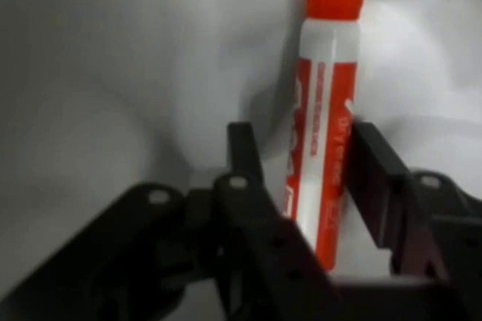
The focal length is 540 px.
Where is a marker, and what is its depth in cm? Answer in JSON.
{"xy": [326, 119], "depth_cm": 15.2}
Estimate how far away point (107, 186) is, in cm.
15.5
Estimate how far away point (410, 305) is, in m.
0.09
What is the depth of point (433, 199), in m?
0.12
